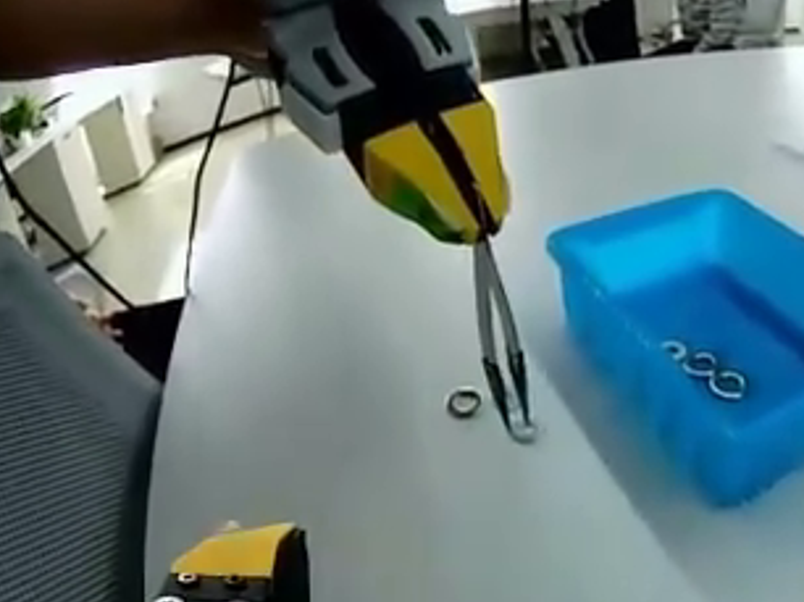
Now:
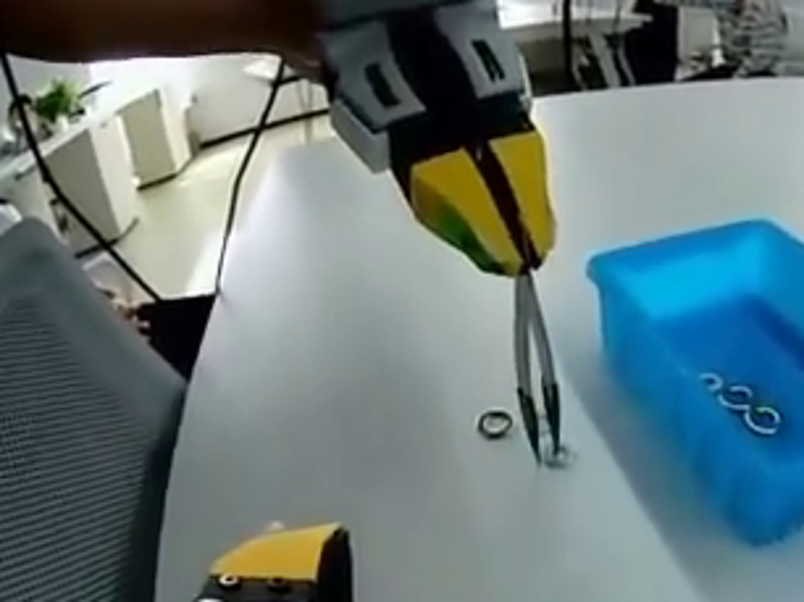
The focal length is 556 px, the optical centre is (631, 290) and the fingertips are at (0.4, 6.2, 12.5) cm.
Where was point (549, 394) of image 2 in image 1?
[515, 363]
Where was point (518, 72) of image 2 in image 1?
[466, 46]
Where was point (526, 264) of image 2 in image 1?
[483, 230]
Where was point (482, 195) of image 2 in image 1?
[436, 167]
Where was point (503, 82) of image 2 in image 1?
[450, 56]
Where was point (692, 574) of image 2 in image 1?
[663, 540]
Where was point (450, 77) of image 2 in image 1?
[397, 54]
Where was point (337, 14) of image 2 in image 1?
[283, 1]
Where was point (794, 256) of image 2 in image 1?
[754, 224]
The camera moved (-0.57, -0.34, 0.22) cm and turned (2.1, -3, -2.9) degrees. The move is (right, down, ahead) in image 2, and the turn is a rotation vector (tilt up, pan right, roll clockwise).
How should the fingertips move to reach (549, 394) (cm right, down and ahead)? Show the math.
Same point in image 1: (515, 363)
Lens distortion: too large to triangulate
Depth: about 22.6 cm
Right of the camera = (x - centre x) * depth / focal length = (549 - 631) * 22.6 / 556 = -3.3 cm
Down from the camera = (y - centre y) * depth / focal length = (394 - 290) * 22.6 / 556 = 4.2 cm
From the fingertips = (right, down, depth) - fingertips = (-3.3, 4.2, 22.6) - (0.4, 6.2, 12.5) = (-3.7, -2.0, 10.1) cm
Between the fingers? no
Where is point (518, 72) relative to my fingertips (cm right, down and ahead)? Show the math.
Same point in image 1: (466, 46)
Lens distortion: too large to triangulate
Depth: about 20.7 cm
Right of the camera: about -4.5 cm
Down from the camera: about -8.7 cm
From the fingertips = (right, down, depth) - fingertips = (-4.5, -8.7, 20.7) - (0.4, 6.2, 12.5) = (-4.9, -14.9, 8.2) cm
Between the fingers? no
